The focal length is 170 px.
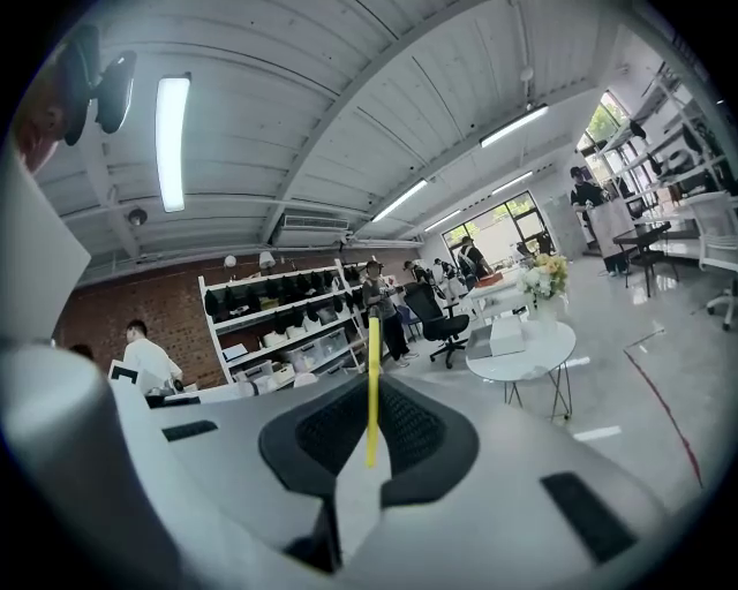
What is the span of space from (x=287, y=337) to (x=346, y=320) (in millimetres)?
1041

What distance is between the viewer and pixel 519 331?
59.5 cm

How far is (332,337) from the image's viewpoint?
237.2 centimetres

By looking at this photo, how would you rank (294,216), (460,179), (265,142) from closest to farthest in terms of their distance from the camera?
(265,142), (294,216), (460,179)

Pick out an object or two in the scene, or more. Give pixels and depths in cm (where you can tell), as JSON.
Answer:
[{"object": "box", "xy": [507, 335], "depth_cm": 61.2}, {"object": "slim yellow utility knife", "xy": [373, 357]}]

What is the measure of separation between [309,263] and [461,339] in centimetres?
304.6

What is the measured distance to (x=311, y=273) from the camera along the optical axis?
2462 millimetres

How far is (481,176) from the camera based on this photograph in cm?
338.5

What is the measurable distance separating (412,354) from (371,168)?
3.02 meters

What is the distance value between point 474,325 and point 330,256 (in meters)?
3.21

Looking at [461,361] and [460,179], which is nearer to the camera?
[461,361]

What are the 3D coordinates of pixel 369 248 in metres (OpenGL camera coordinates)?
(-0.130, 1.135, -4.746)

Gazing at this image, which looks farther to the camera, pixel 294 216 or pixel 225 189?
pixel 294 216

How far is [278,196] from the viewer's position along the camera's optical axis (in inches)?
77.66

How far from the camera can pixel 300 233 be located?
2713mm

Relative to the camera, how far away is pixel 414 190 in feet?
8.52

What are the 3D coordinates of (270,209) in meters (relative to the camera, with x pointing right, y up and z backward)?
(-1.547, 1.191, -2.224)

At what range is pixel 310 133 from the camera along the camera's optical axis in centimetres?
136.6
